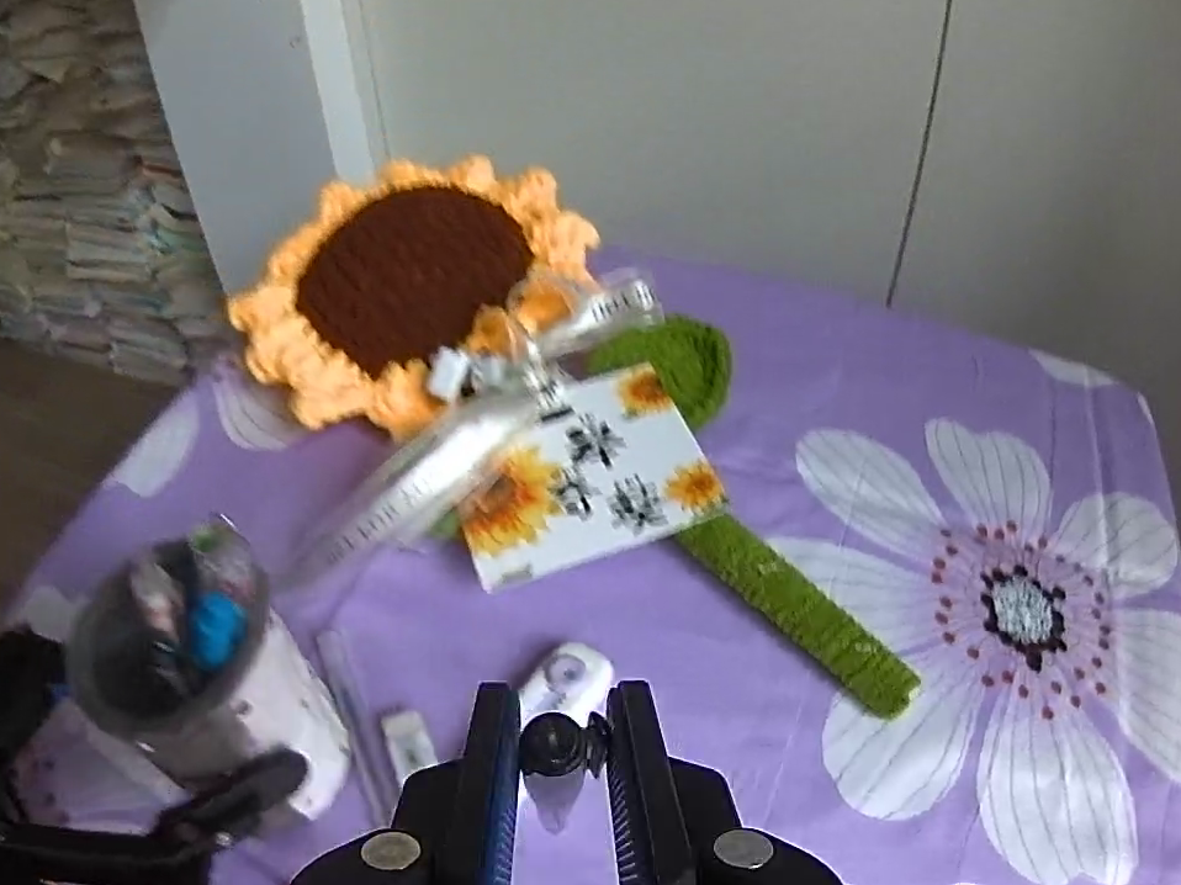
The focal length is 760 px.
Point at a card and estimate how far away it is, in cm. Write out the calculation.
Position in the image: (610, 473)
Edges: (470, 507), (692, 436)
Span in the image = √((692 − 470)² + (507 − 436)²) = 233 px
Actual span ≈ 10.4 cm
Distance = focal length × actual span ÷ span in the image = 760 × 10.4 ÷ 233 = 33.9 cm
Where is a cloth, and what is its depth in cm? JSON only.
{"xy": [967, 491], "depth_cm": 35.4}
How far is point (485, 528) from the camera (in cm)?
32.1
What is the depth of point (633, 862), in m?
0.09
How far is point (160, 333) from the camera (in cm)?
117.6
